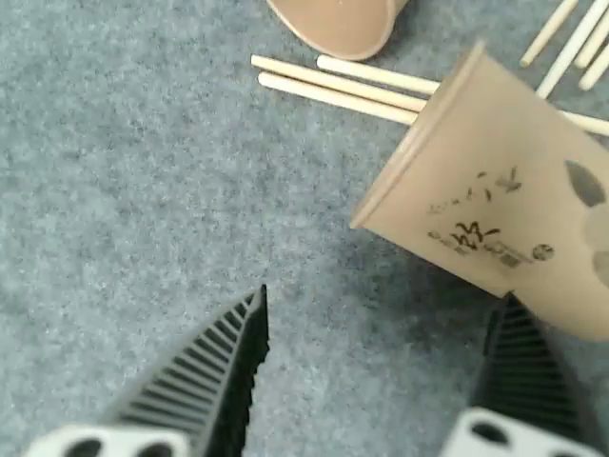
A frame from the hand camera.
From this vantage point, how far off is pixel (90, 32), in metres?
0.201m.

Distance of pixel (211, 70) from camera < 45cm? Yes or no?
Yes.

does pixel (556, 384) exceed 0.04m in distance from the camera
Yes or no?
Yes.

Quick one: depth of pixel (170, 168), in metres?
0.187m.

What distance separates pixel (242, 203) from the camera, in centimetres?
18.2cm.

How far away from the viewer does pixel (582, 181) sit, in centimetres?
10.8cm.

